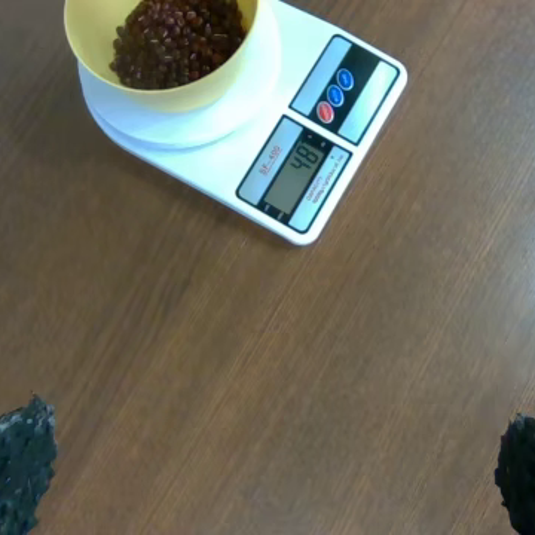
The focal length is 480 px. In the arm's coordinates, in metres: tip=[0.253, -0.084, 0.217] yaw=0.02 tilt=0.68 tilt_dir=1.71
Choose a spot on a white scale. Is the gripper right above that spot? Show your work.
White scale: at (269, 149)
Where the gripper would land: (314, 395)
Error right in the image ≈ -0.029 m
Error up in the image ≈ 0.164 m
Image right, in the arm's axes = (cos(yaw), sin(yaw)) = (cos(0.02), sin(0.02)) = (1.000, 0.020)
Image up, in the arm's axes = (-sin(yaw), cos(yaw)) = (-0.020, 1.000)
Move = error right × image right + error up × image up = -0.029 × (1.000, 0.020) + 0.164 × (-0.020, 1.000) = (-0.032, 0.163) m
Target = tip + move = (0.253, -0.084) + (-0.032, 0.163) = (0.221, 0.079) m
Distance to move = √((-0.032)² + 0.163²) = 0.166 m
Lined up (within 0.02 m)? 0.166 ≥ 0.02, so no
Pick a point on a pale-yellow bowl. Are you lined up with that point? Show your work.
Pale-yellow bowl: at (183, 98)
Where the gripper would land: (314, 395)
Error right in the image ≈ -0.076 m
Error up in the image ≈ 0.174 m
Image right, in the arm's axes = (cos(yaw), sin(yaw)) = (cos(0.02), sin(0.02)) = (1.000, 0.020)
Image up, in the arm's axes = (-sin(yaw), cos(yaw)) = (-0.020, 1.000)
Move = error right × image right + error up × image up = -0.076 × (1.000, 0.020) + 0.174 × (-0.020, 1.000) = (-0.079, 0.172) m
Target = tip + move = (0.253, -0.084) + (-0.079, 0.172) = (0.174, 0.088) m
Distance to move = √((-0.079)² + 0.172²) = 0.189 m
Lined up (within 0.02 m)? 0.189 ≥ 0.02, so no
